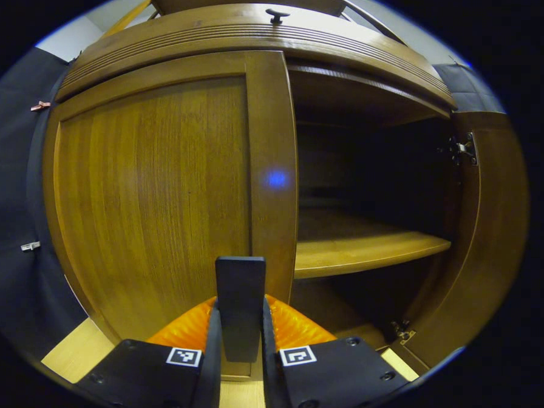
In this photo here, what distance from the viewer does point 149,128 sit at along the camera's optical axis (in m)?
0.127

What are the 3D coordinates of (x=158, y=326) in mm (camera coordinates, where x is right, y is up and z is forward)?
(-129, -169, 159)

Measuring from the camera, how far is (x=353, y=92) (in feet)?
0.652

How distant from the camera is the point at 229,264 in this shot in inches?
4.25

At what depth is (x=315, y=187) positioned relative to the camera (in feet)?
1.718

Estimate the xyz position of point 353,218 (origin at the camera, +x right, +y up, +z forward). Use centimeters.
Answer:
(17.5, -3.3, 38.8)

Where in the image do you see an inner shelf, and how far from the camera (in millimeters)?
(367, 249), 217 millimeters

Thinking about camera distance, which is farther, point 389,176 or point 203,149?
point 389,176

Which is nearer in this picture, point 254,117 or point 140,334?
point 254,117

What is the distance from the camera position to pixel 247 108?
0.446 ft

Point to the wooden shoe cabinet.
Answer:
[251,42]

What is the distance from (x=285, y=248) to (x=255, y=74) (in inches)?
6.53

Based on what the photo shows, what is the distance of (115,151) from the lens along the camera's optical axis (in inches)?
4.91

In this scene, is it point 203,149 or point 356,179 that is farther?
point 356,179

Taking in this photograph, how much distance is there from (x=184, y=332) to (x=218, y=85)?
198mm

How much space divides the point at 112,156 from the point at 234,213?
12.7 cm

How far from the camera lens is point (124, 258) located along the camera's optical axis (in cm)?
14.2

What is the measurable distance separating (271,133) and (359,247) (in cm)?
18.7

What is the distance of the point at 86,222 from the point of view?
0.421 feet
